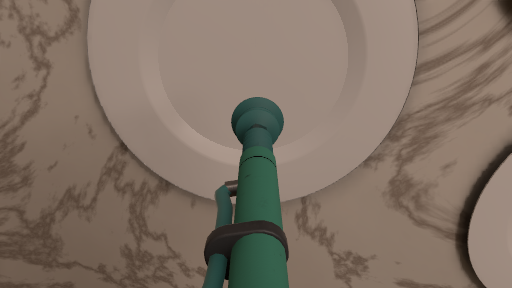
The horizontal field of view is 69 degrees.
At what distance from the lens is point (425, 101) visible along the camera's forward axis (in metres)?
0.394

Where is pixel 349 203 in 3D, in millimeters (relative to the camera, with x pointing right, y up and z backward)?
(113, -72, -447)

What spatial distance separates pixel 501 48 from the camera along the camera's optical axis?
0.372m

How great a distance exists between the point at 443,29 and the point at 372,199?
20.2cm

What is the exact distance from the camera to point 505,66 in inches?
14.93

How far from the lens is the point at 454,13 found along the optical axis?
35.7cm

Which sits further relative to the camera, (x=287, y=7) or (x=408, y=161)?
(x=408, y=161)

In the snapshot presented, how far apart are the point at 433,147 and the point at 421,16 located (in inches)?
5.75

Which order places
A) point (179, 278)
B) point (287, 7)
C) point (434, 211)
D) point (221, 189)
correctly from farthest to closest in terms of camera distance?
point (179, 278)
point (434, 211)
point (287, 7)
point (221, 189)

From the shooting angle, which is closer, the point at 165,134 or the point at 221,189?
the point at 221,189

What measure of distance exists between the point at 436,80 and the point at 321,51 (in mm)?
127

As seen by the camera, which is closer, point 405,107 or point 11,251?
point 405,107

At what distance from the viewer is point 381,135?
0.395 m

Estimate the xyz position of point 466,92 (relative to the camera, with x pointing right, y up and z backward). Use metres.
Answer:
(0.222, 0.054, -0.390)

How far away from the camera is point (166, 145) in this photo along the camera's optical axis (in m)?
0.398

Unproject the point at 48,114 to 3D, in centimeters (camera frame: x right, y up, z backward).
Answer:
(-22.2, 3.2, -39.5)

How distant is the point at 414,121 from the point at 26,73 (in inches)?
16.16

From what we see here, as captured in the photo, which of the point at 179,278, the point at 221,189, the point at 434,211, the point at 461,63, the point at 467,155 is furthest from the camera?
the point at 179,278

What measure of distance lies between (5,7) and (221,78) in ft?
0.699

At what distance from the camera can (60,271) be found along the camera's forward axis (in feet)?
1.596

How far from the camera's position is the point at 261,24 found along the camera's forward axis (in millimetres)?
354

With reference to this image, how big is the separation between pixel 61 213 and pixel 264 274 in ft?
1.390

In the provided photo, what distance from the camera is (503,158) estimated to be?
1.391ft
